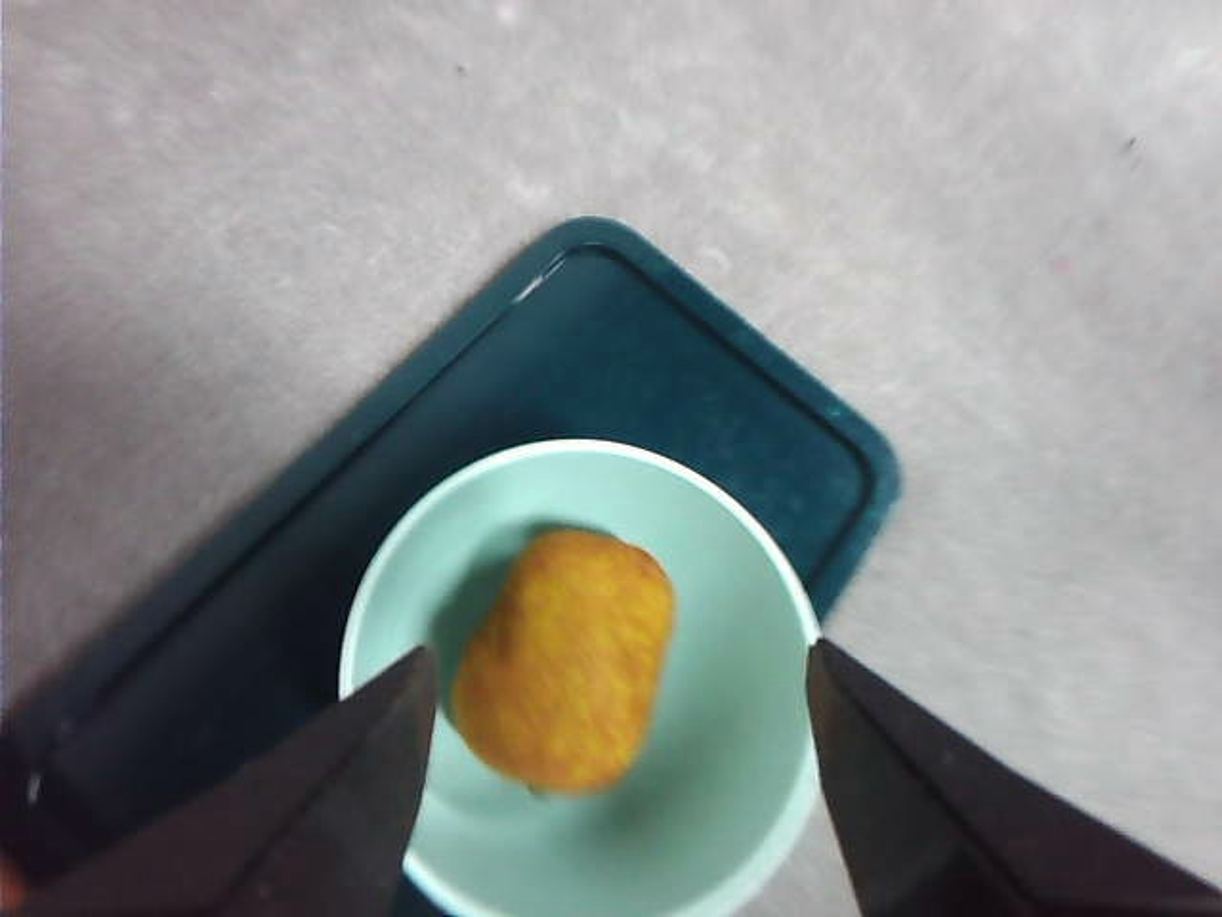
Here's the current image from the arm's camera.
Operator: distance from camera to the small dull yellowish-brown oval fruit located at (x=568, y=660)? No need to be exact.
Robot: 22 cm
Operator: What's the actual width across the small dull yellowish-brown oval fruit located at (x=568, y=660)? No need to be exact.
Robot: 5 cm
